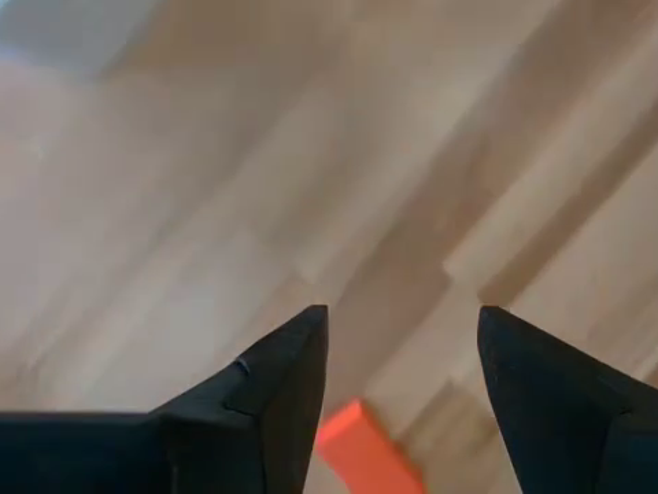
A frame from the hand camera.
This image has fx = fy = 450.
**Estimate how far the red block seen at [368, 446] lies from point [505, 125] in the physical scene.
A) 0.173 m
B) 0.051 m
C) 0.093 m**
A) 0.173 m

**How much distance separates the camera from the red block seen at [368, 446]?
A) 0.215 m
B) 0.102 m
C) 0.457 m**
A) 0.215 m

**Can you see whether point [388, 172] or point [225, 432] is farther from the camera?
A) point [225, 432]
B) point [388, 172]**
B) point [388, 172]

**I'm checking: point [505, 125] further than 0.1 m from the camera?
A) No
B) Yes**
B) Yes

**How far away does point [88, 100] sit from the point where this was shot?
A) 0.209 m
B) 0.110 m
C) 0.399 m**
A) 0.209 m

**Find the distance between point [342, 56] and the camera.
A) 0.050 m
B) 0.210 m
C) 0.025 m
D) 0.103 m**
B) 0.210 m

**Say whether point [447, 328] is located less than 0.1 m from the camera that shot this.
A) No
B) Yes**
A) No

